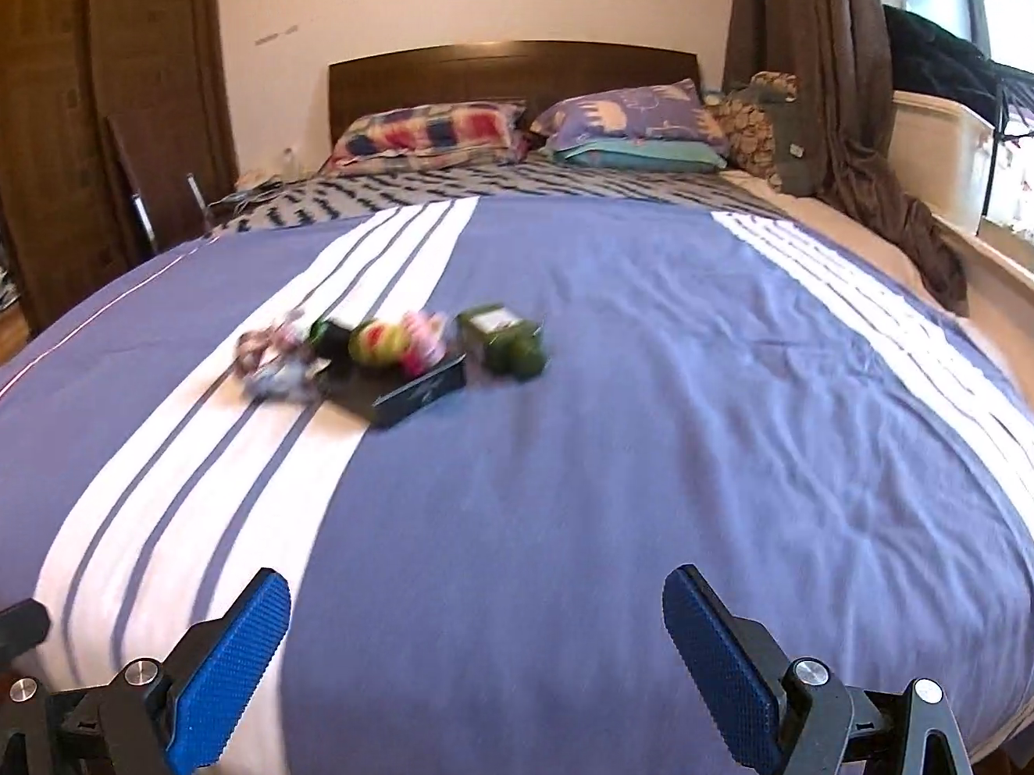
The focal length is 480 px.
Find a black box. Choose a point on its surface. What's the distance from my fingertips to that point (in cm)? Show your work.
Where the fingertips would meet: at (475, 576), depth ≈ 12.9 cm
Black box: at (418, 394), depth ≈ 28.1 cm
Ahead = object depth - fingertip depth = 28.1 - 12.9 = 15.2 cm
Right of the fingertips ≈ -3.2 cm
Down from the fingertips ≈ -6.5 cm
Total distance = √(ahead² + right² + down²) = √(15.2² + (-3.2)² + (-6.5)²) = 16.8 cm
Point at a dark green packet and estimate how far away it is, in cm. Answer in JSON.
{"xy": [504, 339], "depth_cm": 30.4}
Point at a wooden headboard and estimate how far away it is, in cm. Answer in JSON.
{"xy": [512, 74], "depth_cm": 141.5}
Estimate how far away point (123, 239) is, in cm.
128.0
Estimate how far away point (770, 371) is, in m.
0.312
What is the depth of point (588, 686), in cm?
15.6
